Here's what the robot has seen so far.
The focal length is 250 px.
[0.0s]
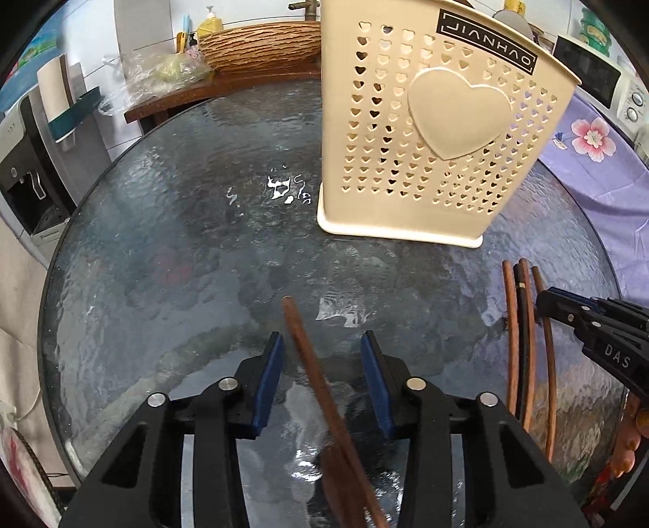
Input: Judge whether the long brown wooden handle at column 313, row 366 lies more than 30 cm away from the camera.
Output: no
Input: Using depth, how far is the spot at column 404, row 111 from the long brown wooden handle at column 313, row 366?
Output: 13.5 cm
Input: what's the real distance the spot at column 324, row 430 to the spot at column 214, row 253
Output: 13.3 cm
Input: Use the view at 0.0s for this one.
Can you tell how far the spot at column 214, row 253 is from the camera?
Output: 16.3 cm
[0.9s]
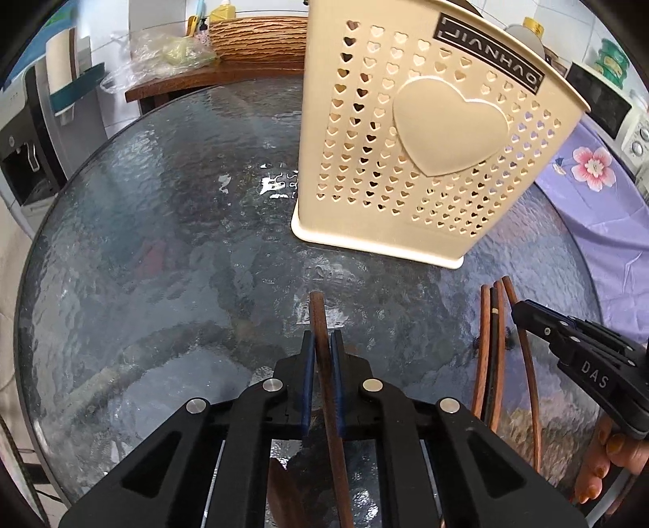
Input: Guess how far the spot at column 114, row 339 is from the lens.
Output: 11.2 cm
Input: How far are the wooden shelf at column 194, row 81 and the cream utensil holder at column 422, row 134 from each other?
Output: 63.7 cm
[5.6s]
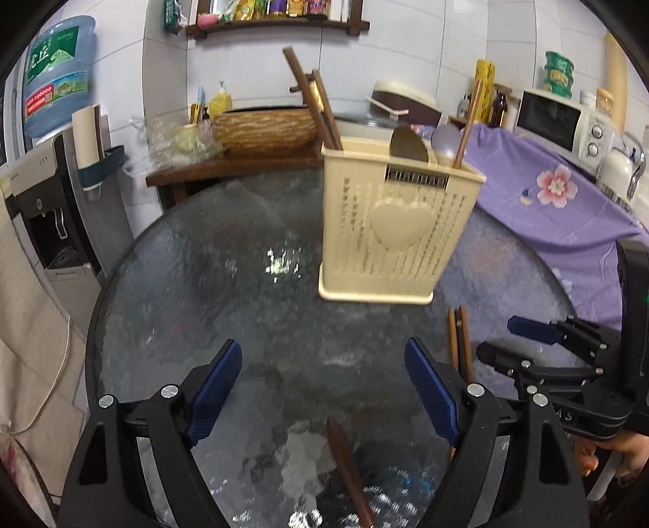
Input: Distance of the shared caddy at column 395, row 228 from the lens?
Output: 20.6 cm
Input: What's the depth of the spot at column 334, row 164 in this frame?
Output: 17.2 cm
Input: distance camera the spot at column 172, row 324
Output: 22.9 cm
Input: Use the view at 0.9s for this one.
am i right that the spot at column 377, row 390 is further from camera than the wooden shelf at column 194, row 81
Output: no
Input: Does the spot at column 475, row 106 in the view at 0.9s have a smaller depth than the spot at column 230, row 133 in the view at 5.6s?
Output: yes
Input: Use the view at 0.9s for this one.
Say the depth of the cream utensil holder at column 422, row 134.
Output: 9.2 cm
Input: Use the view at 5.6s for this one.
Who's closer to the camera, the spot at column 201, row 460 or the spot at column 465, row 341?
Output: the spot at column 201, row 460
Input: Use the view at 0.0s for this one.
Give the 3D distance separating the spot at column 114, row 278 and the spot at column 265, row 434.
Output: 16.4 cm
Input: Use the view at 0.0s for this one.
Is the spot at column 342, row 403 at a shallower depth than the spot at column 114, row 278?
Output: yes
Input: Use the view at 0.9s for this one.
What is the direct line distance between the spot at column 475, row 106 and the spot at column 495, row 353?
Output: 15.1 cm
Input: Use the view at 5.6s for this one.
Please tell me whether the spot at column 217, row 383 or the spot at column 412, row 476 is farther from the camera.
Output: the spot at column 412, row 476
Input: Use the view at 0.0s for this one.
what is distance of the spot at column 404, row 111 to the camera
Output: 9.3 cm
